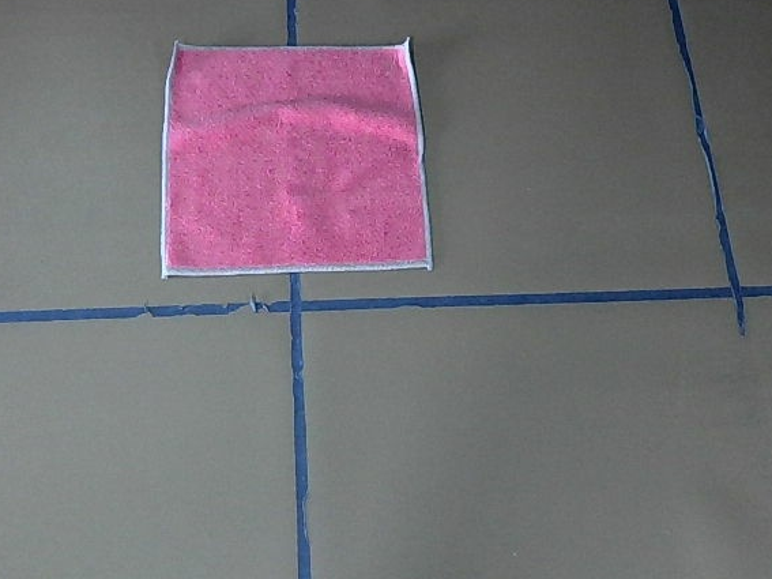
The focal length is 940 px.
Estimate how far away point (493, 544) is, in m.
0.758
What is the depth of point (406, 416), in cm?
79.6
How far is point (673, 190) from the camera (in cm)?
89.7
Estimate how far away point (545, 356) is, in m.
0.823
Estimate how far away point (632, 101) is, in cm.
93.4
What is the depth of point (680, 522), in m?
0.774
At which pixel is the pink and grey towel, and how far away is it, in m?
(277, 158), 0.888 m
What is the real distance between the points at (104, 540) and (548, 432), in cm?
37.4
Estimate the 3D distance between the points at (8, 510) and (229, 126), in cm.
38.3
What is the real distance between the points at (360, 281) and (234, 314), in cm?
11.5
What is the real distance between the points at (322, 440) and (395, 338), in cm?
10.8
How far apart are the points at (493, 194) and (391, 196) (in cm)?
9.7
